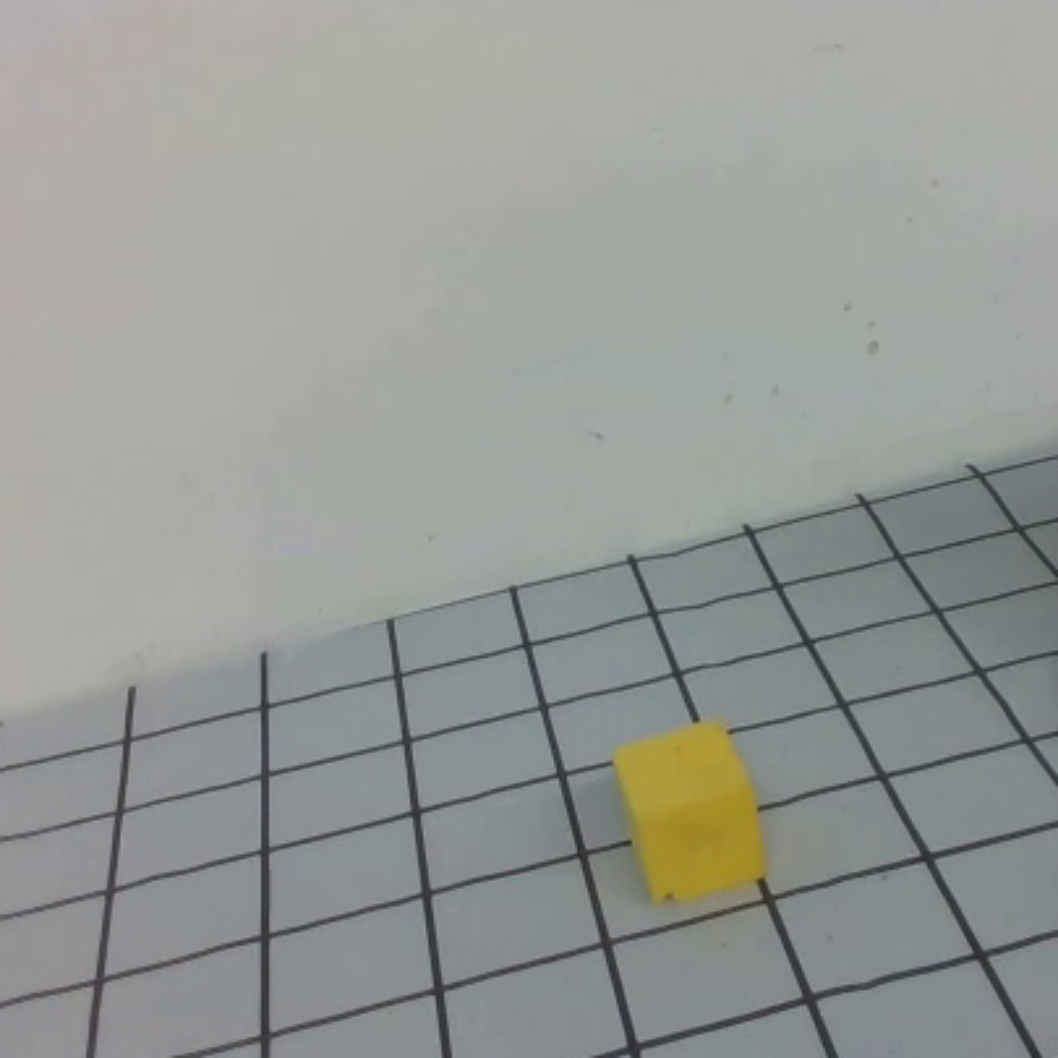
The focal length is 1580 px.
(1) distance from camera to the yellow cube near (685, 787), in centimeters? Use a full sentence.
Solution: Along the camera's viewing axis, the yellow cube near (685, 787) is 45.6 centimeters out.
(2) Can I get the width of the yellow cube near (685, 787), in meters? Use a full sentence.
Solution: For the yellow cube near (685, 787), the width is 0.036 meters.
